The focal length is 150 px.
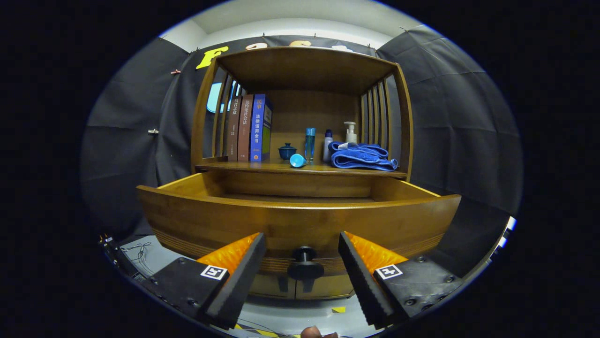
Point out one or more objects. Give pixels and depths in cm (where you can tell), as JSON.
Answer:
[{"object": "small bottle", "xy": [326, 142]}, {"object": "folded blue towel", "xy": [361, 157], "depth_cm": 36.5}, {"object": "pump bottle", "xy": [350, 133], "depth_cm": 56.3}, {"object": "dark round knob", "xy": [305, 264]}, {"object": "small light-blue cup", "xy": [297, 161], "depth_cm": 35.3}]

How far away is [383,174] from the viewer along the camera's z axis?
1.060 ft

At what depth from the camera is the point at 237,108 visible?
17.56 inches

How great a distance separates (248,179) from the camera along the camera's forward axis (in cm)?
41.3

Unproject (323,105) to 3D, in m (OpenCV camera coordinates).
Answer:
(0.089, -0.356, 0.615)

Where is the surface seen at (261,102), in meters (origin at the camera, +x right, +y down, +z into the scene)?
(-0.143, -0.282, 0.454)

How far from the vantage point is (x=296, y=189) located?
0.42 metres

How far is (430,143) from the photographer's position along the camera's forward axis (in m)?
0.65

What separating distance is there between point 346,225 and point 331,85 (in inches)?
24.21

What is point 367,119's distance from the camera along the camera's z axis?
1.966 feet

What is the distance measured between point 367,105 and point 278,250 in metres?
0.70

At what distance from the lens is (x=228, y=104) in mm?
440

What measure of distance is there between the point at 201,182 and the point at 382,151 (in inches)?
18.51

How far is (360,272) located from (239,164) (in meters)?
0.38

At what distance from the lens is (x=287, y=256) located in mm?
159

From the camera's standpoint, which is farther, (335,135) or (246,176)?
(335,135)

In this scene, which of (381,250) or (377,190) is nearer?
(381,250)

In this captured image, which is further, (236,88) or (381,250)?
(236,88)
